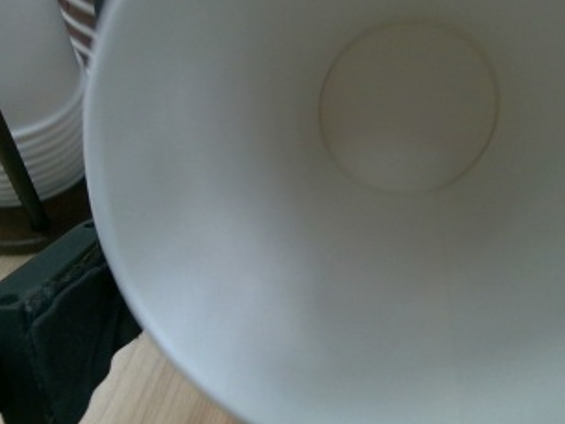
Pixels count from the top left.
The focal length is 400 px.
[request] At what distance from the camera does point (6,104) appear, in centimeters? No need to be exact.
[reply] 15
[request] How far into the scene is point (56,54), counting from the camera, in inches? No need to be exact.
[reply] 6
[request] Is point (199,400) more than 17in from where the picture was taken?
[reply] no
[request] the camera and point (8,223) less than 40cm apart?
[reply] yes
